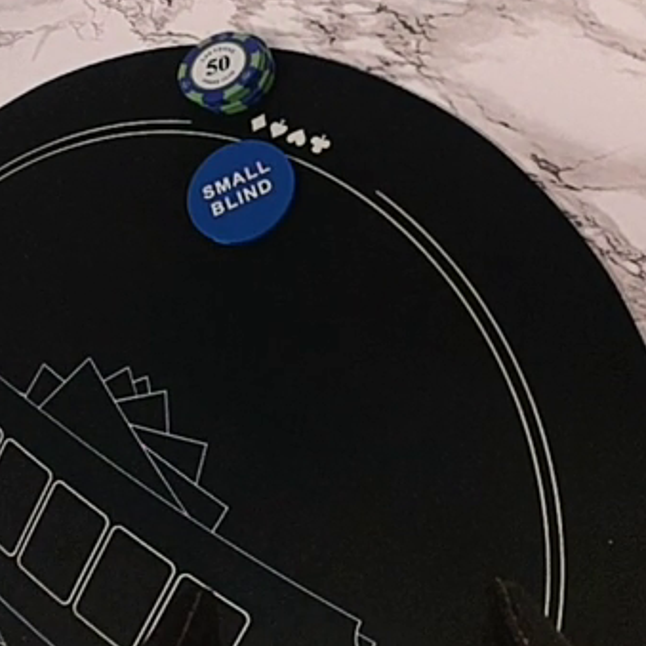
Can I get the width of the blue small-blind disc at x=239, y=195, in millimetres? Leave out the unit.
48
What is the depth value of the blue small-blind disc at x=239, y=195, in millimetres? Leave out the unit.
275
